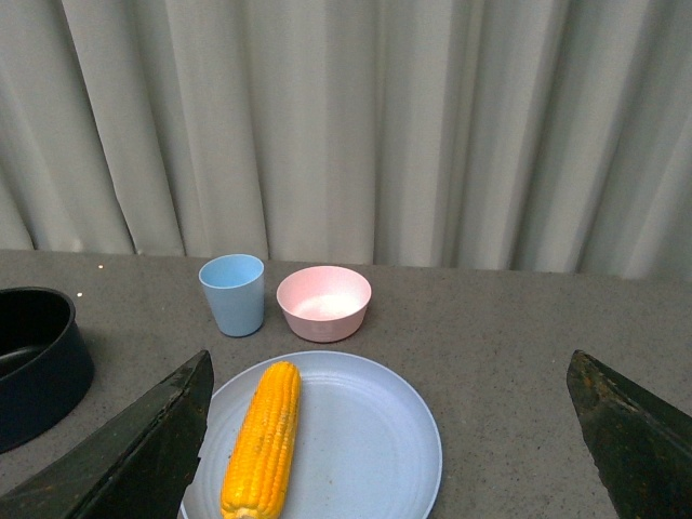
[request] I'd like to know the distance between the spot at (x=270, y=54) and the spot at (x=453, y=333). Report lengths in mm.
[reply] The distance separating the spot at (x=270, y=54) and the spot at (x=453, y=333) is roughly 433 millimeters.
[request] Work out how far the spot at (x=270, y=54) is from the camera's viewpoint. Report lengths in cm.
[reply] The distance from the camera to the spot at (x=270, y=54) is 56 centimeters.
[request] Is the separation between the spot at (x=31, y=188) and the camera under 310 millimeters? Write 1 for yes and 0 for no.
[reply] 0
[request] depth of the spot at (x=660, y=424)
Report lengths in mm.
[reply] From the lens, the spot at (x=660, y=424) is about 74 millimeters away.
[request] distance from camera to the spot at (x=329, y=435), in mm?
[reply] The spot at (x=329, y=435) has a depth from the camera of 410 millimeters.
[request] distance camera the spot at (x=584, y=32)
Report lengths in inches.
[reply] The spot at (x=584, y=32) lies at roughly 21 inches from the camera.
